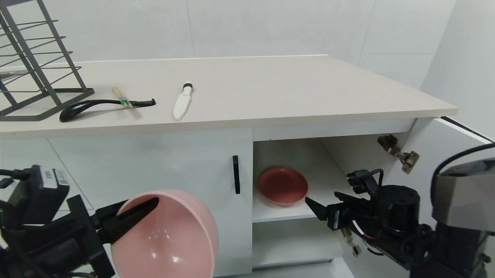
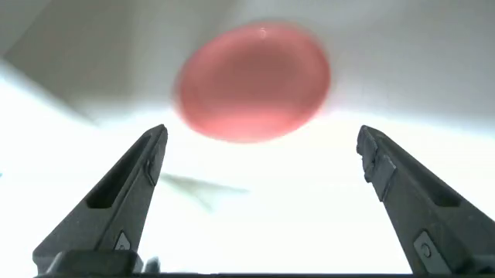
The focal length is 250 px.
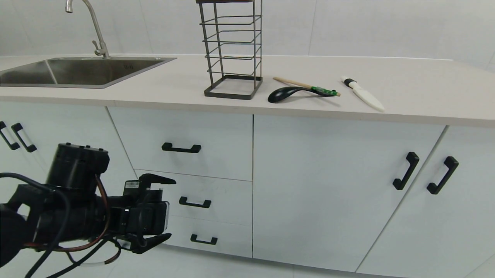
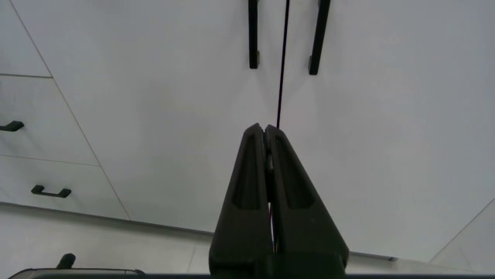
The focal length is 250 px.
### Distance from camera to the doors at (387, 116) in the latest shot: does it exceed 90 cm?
No

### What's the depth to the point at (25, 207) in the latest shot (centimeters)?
~84.1 cm

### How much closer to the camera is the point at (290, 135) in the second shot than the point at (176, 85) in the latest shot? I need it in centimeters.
16.2 cm

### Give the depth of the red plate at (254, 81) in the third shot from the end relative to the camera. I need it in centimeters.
~26.9 cm

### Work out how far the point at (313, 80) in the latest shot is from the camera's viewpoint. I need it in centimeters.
~35.2 cm

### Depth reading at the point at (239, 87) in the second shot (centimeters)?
~27.2 cm

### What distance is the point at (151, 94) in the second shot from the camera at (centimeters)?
~29.8 cm

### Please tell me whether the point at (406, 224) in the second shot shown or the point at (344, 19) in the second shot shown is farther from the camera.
The point at (344, 19) in the second shot shown

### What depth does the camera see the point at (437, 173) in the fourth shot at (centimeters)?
~42.6 cm

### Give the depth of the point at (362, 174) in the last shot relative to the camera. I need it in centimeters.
~45.2 cm

